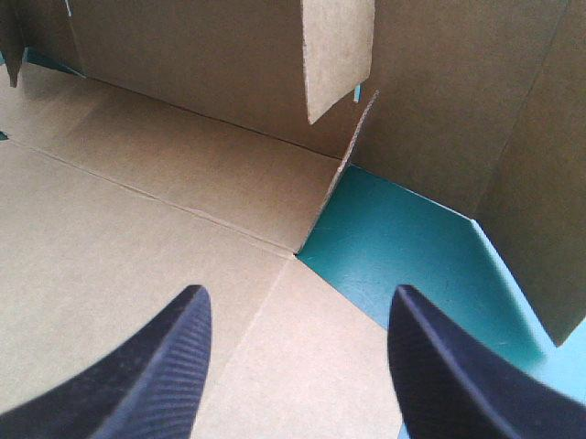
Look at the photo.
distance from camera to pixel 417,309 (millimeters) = 102
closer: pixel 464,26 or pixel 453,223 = pixel 464,26
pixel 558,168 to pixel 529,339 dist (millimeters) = 105
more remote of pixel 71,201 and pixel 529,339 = pixel 71,201
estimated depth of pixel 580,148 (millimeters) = 224
